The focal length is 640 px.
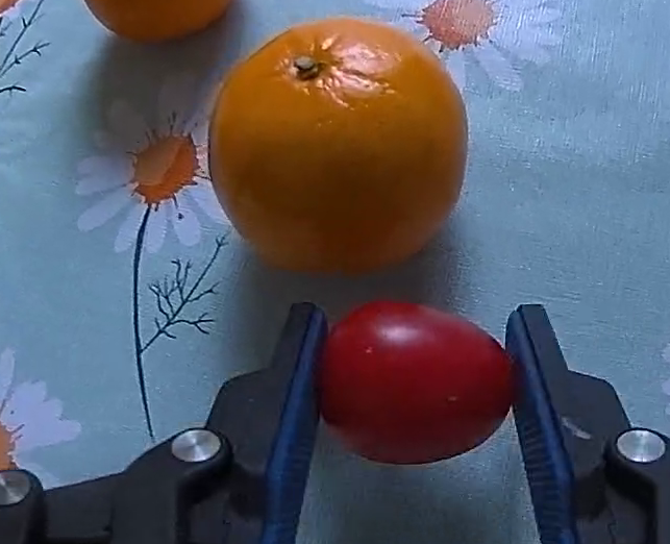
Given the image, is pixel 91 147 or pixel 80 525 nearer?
pixel 80 525

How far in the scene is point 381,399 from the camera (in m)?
0.106

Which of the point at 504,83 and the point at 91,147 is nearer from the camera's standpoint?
the point at 504,83

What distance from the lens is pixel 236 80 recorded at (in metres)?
0.132

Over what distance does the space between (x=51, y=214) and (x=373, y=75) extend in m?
0.117

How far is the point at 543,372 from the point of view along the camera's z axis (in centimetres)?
9.5

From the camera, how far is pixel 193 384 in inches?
6.18

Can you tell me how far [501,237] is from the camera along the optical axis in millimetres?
153

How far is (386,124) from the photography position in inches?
4.65

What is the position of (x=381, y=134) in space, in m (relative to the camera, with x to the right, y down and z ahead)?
(0.009, -0.026, 0.118)

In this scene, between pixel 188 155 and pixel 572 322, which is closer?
pixel 572 322

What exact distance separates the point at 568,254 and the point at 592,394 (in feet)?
0.214

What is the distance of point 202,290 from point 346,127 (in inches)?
2.67

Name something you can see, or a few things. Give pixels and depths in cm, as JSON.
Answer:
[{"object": "big orange", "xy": [338, 144], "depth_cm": 11.8}, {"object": "small red tomato", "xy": [416, 381], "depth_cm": 10.5}]

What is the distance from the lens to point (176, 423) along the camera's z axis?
0.507 feet

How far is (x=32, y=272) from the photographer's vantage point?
7.02 inches

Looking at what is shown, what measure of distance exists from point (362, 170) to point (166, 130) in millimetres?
90

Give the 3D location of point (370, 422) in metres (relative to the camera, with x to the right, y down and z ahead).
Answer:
(0.006, 0.026, 0.109)
